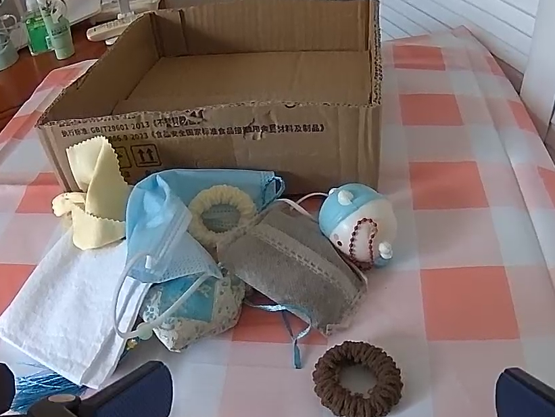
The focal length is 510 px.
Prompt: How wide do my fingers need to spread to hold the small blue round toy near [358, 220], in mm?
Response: approximately 49 millimeters

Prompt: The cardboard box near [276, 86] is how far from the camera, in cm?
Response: approximately 46 centimeters

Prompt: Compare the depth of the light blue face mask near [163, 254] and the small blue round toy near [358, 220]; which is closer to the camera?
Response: the light blue face mask

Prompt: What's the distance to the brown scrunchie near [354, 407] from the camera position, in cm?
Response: approximately 24 centimeters

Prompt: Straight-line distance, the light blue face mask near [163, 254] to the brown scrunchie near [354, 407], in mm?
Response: approximately 125 millimeters

